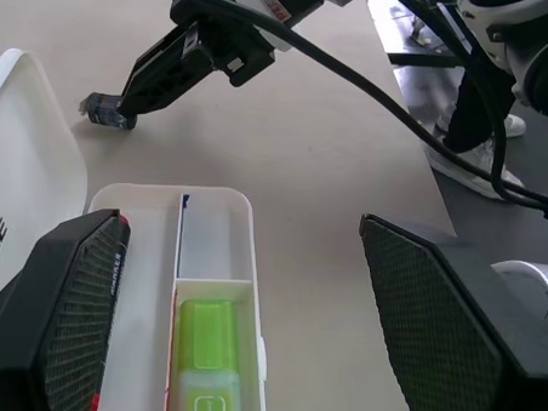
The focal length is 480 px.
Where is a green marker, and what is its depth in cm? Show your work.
Location: (207, 354)
Edges: (178, 390), (239, 390)
Span in the image = 239 - 178 = 61 px
Actual span ≈ 2.4 cm
Distance from the camera = focal length * actual span / span in the image = 480 * 2.4 / 61 = 18.9 cm
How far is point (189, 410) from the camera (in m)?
0.182
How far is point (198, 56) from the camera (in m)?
0.267
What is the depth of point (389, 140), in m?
0.340
